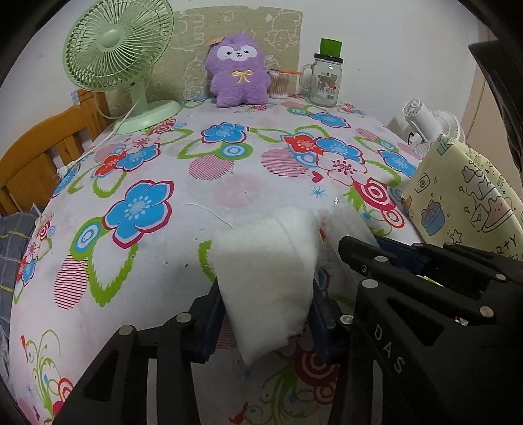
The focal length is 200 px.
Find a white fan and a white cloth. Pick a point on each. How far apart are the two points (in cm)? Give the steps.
White fan: pixel (422, 126), depth ≈ 47.9 cm
White cloth: pixel (264, 262), depth ≈ 9.8 cm
Offset in the image plane ≈ 68.3 cm
Depth offset = 47.9 − 9.8 = 38.1 cm
Total distance = √(offset in the image plane² + depth offset²) = √(68.3² + 38.1²) = 78.2 cm
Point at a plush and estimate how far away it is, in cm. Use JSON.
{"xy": [235, 61], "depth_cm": 32.4}
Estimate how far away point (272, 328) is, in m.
0.086
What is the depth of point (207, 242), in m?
0.156
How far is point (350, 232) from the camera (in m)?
0.141
